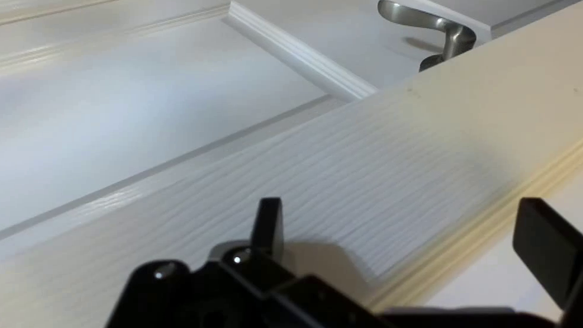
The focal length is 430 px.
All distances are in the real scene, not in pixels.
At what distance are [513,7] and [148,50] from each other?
47.6 centimetres

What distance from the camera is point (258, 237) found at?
129mm

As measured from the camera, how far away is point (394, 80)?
1.395 ft

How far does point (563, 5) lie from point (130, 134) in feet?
1.96

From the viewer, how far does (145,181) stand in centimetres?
32.2

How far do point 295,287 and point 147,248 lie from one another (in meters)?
0.09

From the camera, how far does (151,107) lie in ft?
1.31

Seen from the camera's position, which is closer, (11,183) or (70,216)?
(70,216)

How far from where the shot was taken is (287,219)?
7.20 inches

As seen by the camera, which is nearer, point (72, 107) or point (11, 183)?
point (11, 183)

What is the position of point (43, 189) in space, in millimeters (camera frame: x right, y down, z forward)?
(-176, 18, 321)

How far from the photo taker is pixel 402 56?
0.47 metres

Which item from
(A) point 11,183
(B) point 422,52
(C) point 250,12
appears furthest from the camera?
(C) point 250,12

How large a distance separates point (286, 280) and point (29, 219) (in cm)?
26.0

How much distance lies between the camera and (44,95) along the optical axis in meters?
0.42

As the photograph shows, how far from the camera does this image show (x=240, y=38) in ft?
1.65

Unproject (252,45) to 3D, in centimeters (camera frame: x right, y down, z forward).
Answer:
(-4.2, -13.0, 48.7)

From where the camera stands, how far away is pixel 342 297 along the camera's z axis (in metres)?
0.09

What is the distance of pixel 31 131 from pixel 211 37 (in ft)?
0.71

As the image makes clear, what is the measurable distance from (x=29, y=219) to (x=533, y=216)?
0.30m

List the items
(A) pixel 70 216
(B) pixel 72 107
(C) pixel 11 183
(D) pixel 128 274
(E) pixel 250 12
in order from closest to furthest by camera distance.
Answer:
(D) pixel 128 274
(A) pixel 70 216
(C) pixel 11 183
(B) pixel 72 107
(E) pixel 250 12

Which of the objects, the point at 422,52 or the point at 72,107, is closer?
the point at 72,107

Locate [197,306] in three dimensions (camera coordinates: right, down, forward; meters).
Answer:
(-0.024, 0.036, 0.111)
